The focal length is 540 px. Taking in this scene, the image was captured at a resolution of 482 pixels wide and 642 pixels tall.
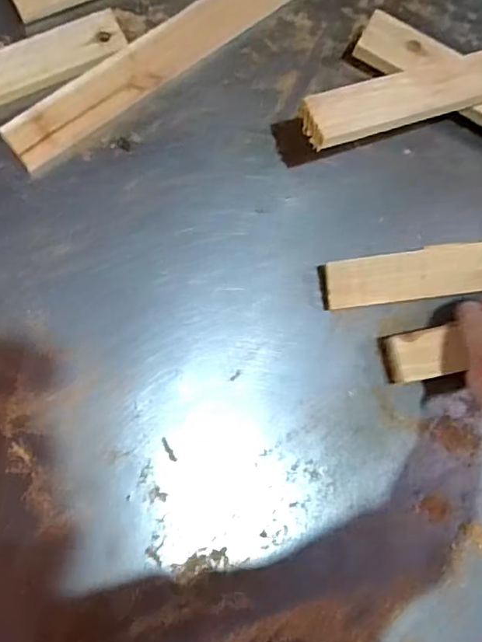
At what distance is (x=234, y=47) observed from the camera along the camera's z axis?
650mm

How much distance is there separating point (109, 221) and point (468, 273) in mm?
374

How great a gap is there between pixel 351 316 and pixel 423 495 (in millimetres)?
202

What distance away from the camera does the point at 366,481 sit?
0.56m

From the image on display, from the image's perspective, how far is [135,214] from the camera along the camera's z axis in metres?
0.59

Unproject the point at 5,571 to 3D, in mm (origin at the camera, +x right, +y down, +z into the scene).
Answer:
(-226, 240, 463)

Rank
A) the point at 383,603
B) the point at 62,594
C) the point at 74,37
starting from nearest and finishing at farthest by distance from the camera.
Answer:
the point at 62,594, the point at 383,603, the point at 74,37

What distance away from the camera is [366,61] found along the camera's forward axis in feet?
2.14

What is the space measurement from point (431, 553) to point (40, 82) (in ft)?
2.10

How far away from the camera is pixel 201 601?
1.617 feet

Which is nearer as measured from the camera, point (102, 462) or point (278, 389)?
point (102, 462)

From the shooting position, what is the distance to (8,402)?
501 mm

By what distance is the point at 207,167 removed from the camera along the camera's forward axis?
2.015ft

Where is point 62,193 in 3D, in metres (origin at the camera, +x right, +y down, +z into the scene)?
(-0.189, -0.133, 0.570)

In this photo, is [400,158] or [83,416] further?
[400,158]

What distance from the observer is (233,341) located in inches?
22.69

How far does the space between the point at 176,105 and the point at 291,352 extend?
295mm

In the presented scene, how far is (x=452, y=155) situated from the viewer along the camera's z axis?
68.2cm

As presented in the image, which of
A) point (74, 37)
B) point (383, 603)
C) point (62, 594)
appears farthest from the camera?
point (74, 37)

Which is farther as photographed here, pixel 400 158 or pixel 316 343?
pixel 400 158

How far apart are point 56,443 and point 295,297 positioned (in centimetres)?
29.7

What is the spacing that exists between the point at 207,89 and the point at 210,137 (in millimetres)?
52

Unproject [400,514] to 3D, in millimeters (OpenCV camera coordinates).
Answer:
(165, 202, 559)
